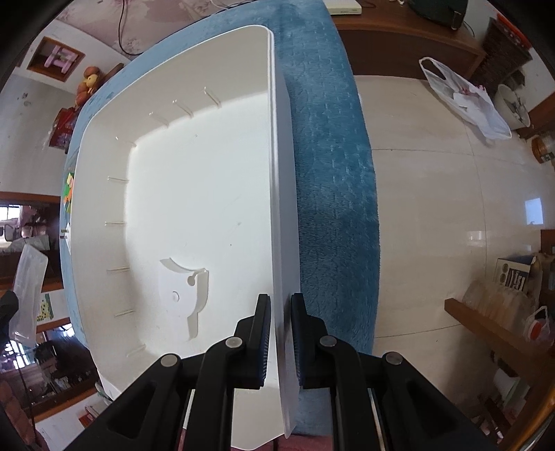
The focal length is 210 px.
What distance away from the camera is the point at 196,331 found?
205 mm

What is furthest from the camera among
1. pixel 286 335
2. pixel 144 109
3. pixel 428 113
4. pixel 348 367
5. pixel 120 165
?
pixel 428 113

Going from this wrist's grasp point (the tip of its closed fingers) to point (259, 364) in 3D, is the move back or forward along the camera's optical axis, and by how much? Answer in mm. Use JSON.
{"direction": "back", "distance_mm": 59}

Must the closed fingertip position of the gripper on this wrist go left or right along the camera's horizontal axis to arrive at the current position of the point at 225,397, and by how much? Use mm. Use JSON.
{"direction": "left", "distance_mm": 18}

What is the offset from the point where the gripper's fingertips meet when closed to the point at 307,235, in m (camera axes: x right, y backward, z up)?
(0.020, -0.044, 0.045)

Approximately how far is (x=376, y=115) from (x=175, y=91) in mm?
903

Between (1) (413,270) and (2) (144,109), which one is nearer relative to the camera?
(2) (144,109)

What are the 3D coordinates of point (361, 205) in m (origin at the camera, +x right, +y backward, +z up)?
(0.066, -0.163, 0.033)

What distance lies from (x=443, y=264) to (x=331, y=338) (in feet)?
3.007

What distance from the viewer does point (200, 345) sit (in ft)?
0.674

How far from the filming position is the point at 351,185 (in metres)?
0.164

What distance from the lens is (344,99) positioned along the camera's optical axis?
16.0 centimetres

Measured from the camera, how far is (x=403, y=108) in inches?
28.05

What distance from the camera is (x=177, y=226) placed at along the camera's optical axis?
20.7cm

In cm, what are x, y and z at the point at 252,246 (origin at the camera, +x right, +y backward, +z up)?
(-2.5, -18.7, -0.1)

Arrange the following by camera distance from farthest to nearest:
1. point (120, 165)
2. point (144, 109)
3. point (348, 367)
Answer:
point (120, 165) → point (144, 109) → point (348, 367)

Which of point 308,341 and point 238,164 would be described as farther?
point 238,164

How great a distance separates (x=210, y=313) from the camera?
20.0 cm

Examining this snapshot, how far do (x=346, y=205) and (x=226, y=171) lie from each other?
0.372 ft

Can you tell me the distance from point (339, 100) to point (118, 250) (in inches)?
12.13

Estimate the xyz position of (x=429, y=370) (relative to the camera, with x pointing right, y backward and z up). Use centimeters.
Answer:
(72.2, -71.8, -60.9)

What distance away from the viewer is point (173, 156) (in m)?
0.207

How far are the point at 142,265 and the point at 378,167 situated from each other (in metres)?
0.858

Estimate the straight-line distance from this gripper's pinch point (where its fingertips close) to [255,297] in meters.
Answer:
0.065

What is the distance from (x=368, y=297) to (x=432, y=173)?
0.862 meters

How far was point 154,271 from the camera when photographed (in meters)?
0.219

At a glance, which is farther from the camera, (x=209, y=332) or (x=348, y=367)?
(x=209, y=332)
